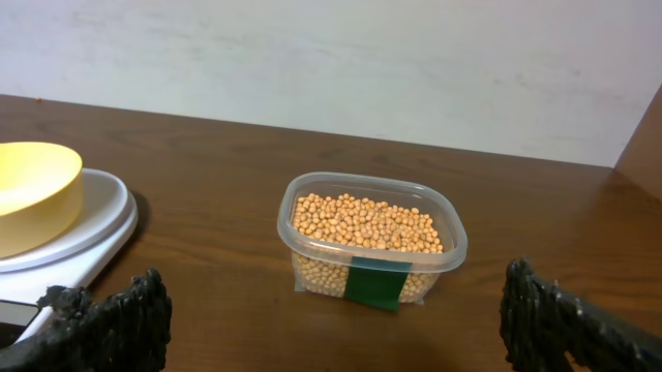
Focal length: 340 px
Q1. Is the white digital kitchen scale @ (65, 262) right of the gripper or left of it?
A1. Left

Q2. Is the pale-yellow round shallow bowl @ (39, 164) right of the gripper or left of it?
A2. Left

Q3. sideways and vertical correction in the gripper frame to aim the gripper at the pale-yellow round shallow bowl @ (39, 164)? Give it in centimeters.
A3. 26 centimeters left and 4 centimeters down

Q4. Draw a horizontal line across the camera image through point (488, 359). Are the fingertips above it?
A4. Yes

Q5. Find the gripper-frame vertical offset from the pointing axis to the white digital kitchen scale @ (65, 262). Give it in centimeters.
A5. 10 centimeters down

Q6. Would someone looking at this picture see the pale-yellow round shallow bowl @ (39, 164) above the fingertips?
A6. Yes

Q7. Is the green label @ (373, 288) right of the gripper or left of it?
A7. Right

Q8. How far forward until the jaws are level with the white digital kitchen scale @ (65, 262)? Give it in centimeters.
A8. 14 centimeters

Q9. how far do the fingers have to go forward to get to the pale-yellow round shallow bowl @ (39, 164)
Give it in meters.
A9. 0.21 meters

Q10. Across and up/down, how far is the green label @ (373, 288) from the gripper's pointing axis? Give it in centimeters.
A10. 4 centimeters right and 12 centimeters down

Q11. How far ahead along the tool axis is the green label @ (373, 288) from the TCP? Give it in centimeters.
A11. 15 centimeters

